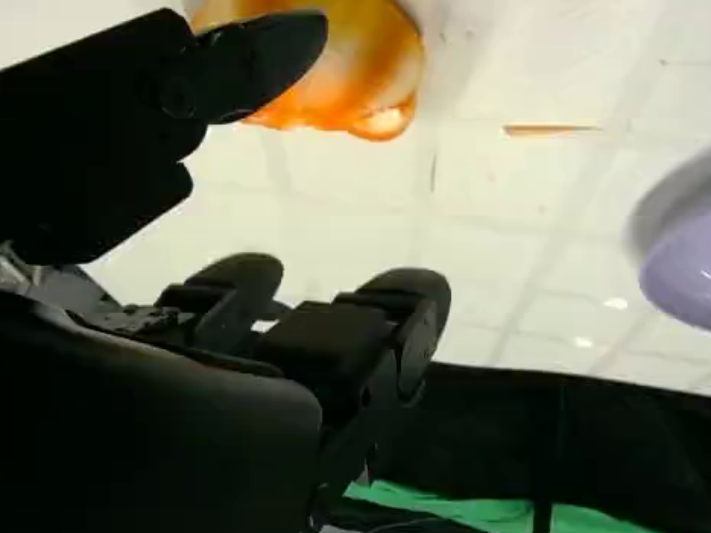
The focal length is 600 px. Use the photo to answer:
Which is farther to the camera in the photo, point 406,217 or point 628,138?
point 406,217

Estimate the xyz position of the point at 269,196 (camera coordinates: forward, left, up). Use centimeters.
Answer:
(37.2, 5.4, 4.4)

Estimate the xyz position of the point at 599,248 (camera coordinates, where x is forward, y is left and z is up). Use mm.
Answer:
(367, -148, 11)

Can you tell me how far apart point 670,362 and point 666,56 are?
0.35 meters

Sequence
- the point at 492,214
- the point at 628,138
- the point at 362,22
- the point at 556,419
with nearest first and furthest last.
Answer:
1. the point at 362,22
2. the point at 628,138
3. the point at 492,214
4. the point at 556,419

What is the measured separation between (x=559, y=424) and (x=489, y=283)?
531mm

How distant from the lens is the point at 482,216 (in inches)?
14.06

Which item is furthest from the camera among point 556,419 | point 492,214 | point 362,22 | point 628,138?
point 556,419

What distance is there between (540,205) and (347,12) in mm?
171

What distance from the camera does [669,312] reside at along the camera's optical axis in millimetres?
380

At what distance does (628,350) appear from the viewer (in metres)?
0.50

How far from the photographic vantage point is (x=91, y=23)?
0.27m

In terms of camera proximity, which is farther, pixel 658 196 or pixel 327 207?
pixel 327 207

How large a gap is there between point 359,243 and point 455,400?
545 mm

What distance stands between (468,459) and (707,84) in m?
0.71

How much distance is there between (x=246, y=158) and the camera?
341mm

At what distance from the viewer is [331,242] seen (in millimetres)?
411

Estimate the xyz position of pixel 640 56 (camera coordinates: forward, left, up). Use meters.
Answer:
(0.240, -0.113, 0.083)

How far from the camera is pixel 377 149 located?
0.32 meters

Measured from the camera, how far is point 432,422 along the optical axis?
0.88m

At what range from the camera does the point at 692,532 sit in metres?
0.83

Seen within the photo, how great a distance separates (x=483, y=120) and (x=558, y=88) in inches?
1.47

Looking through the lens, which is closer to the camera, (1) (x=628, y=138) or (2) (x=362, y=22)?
(2) (x=362, y=22)
